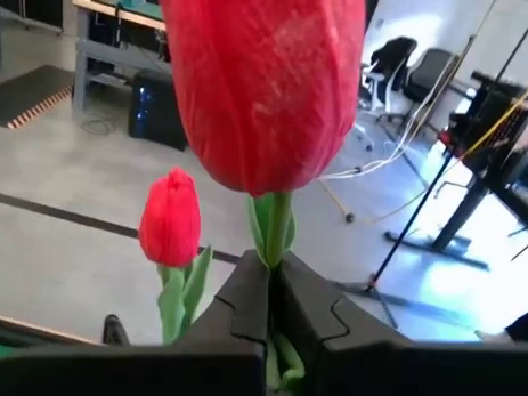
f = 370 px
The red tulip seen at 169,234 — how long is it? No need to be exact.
The true length of the red tulip seen at 169,234, not its pixel size, is 50 millimetres.

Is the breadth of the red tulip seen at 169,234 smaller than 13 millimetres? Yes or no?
No.

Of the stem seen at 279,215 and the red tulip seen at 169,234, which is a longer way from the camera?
Given the stem seen at 279,215 and the red tulip seen at 169,234, the farther one from the lens is the red tulip.

